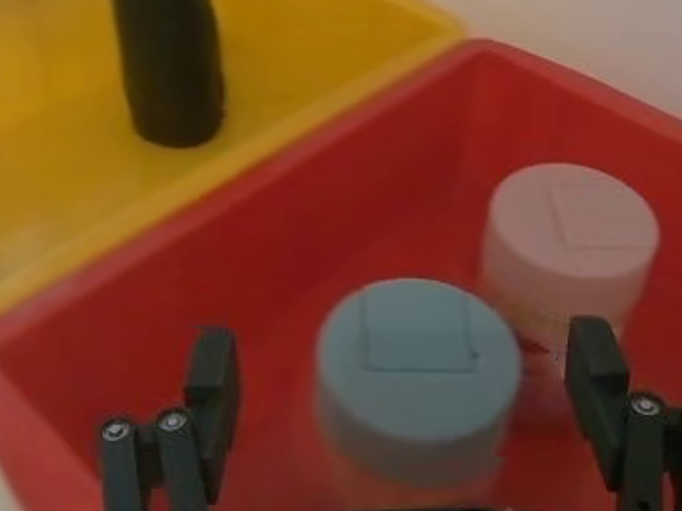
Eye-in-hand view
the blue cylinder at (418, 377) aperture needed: 1.9in
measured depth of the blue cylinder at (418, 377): 7.4in
